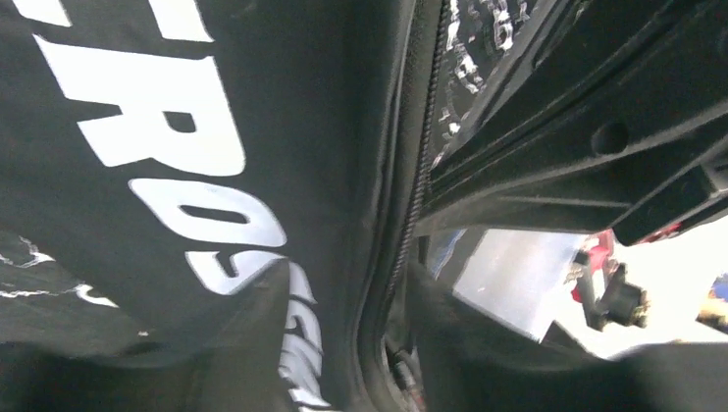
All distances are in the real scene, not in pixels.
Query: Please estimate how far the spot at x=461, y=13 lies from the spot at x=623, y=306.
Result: 94.3 centimeters
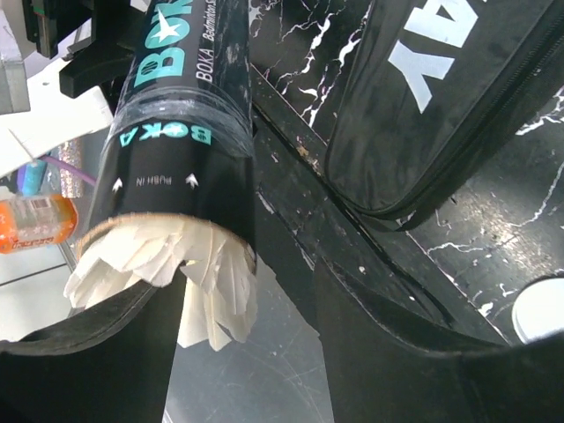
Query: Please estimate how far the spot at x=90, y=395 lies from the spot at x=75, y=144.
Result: 71.4 centimeters
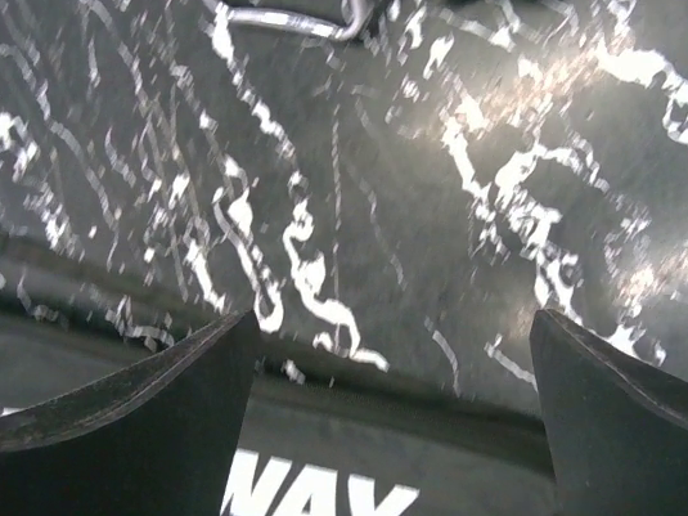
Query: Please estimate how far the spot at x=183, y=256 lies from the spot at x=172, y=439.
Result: 30.2 centimeters
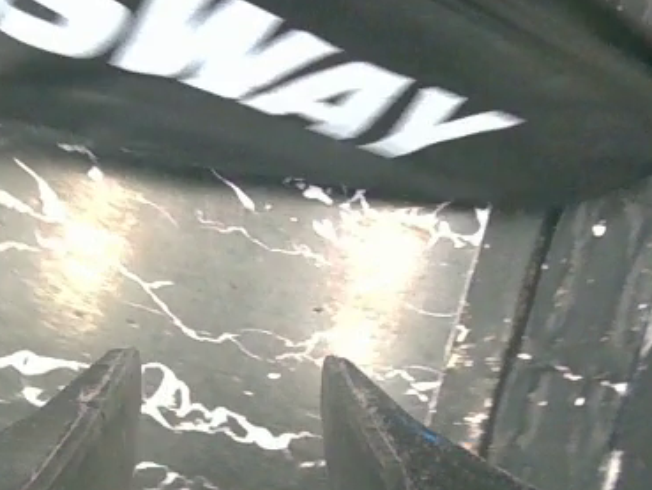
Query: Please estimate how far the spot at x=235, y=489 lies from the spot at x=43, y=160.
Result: 18.8 centimeters
